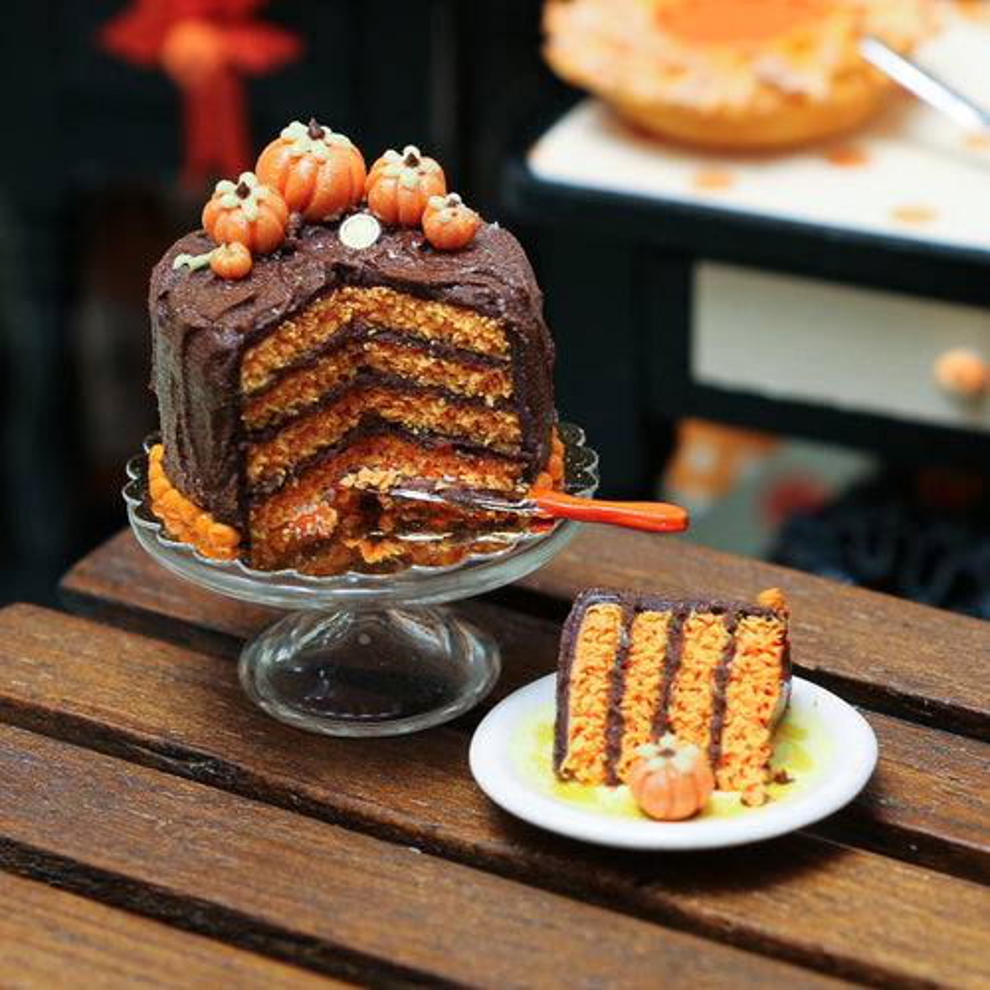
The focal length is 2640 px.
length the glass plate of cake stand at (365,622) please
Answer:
About 0.026 m, I think.
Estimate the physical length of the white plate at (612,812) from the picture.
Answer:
Roughly 0.022 m.
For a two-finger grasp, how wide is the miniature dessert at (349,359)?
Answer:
About 0.024 m across.
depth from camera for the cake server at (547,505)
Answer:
The depth is 0.157 m.
